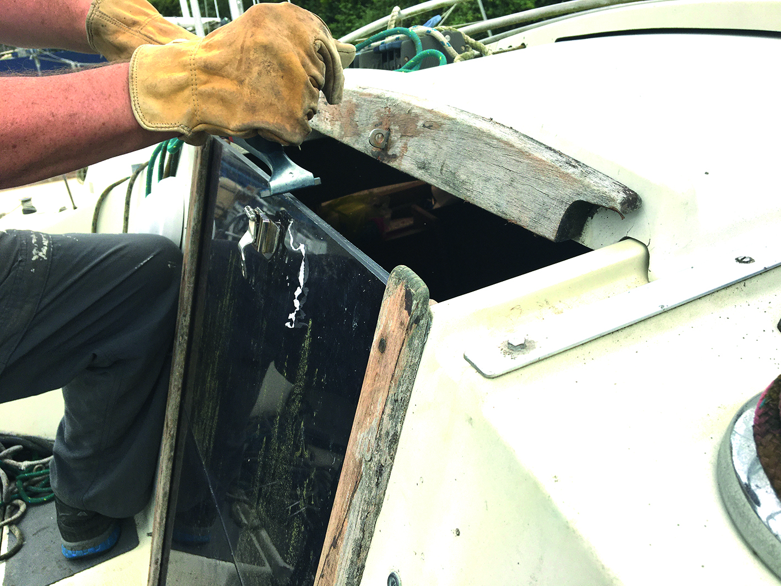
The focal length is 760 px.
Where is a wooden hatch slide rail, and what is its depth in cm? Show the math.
Pixel: (475, 159)
Edges: (321, 103), (630, 211)
Size in the image = sqrt((630 - 321)^2 + (211 - 103)^2) = 327 px
Actual size: about 42.0 cm
Depth = focal length * actual size / size in the image = 760 * 42.0 / 327 = 97.6 cm
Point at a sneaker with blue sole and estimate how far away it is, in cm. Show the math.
Pixel: (85, 531)
Edges: (57, 520), (116, 544)
Size in the image = sqrt((116 - 57)^2 + (544 - 520)^2) = 64 px
Actual size: about 12.4 cm
Depth = focal length * actual size / size in the image = 760 * 12.4 / 64 = 147.2 cm
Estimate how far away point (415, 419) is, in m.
0.795
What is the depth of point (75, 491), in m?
1.437
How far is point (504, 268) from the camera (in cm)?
151.2
